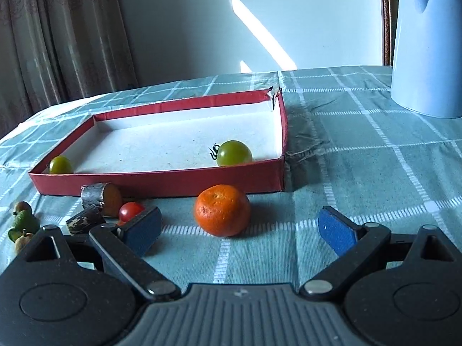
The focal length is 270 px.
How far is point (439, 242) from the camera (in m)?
0.069
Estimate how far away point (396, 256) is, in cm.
8.1
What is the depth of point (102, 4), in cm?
107.6
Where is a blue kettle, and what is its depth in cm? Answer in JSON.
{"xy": [432, 45], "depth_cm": 29.3}
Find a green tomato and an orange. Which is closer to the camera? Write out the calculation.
Green tomato: pixel (232, 153), depth ≈ 25.2 cm
Orange: pixel (222, 209), depth ≈ 19.2 cm
Compare the depths: 19.2 < 25.2
Answer: orange
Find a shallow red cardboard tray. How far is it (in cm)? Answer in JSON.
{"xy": [260, 175], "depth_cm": 22.9}
